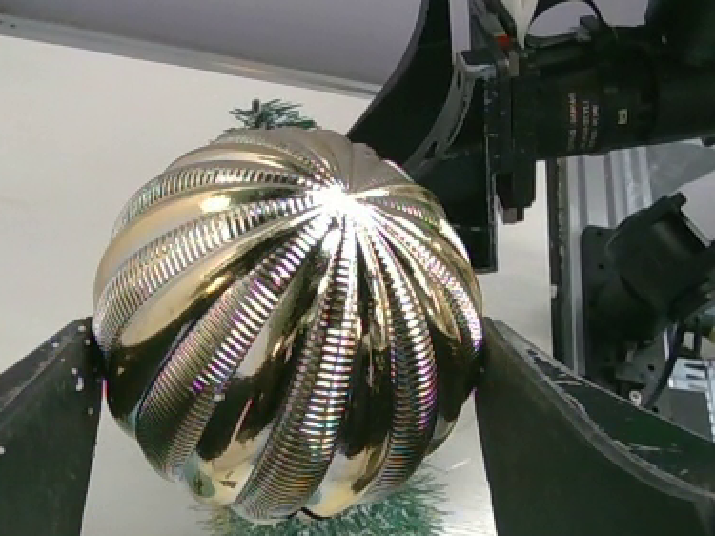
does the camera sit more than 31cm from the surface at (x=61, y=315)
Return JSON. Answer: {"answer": true}
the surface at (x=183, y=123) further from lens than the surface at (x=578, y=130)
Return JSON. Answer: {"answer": true}
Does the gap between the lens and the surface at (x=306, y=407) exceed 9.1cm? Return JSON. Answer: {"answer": true}
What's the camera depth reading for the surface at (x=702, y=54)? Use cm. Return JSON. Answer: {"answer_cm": 31.8}
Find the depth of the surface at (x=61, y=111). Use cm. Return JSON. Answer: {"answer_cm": 75.7}
